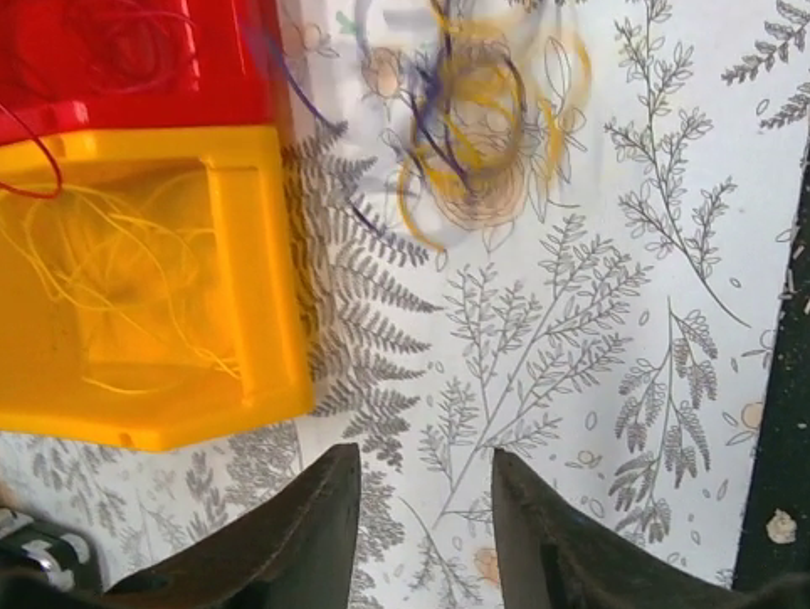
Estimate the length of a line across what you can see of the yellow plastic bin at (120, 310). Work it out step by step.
Actual size ≈ 12.0 cm
Opposite edges: (81, 131), (123, 446)
Size in the image = √((123 - 81)² + (446 - 131)²) = 318 px
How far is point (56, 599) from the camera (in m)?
0.04
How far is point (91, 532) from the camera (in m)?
0.42
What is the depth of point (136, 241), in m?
0.33
